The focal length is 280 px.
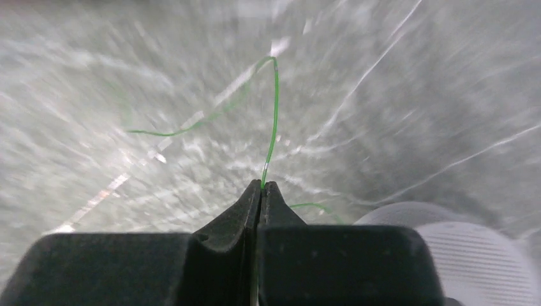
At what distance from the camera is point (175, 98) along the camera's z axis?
27.9 centimetres

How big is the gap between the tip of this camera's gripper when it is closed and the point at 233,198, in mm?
153

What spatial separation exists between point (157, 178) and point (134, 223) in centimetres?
5.4

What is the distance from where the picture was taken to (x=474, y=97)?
303mm

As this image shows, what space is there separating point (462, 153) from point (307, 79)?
195 mm

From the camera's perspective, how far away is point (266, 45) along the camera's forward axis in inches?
11.04

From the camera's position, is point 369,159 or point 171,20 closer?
point 171,20

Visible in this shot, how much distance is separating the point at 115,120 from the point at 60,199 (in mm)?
100

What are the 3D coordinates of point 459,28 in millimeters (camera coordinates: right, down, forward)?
(198, -132, 294)

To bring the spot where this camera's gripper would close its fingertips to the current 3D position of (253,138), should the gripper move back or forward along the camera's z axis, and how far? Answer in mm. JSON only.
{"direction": "forward", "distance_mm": 140}

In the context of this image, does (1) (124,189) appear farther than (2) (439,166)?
No

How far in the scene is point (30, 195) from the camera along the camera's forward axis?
27.8 cm

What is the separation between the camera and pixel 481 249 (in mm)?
249

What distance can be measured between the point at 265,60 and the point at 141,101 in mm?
132

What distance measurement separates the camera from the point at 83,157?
0.912 feet

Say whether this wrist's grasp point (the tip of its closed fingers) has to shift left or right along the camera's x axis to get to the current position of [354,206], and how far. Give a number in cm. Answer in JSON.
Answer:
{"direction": "right", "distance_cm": 9.3}

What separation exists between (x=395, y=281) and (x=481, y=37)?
36.6cm

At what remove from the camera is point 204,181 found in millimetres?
290

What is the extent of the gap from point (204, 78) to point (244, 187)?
11.9cm

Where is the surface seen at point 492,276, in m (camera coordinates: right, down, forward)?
(0.200, 0.115, 0.253)

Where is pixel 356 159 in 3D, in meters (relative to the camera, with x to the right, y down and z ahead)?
(0.088, 0.009, 0.300)

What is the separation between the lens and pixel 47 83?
0.880 ft

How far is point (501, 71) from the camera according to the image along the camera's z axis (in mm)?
302

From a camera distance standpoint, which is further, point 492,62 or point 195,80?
point 492,62

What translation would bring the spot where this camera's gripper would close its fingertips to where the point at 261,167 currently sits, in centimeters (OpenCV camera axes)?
(-0.9, -0.2, 14.4)
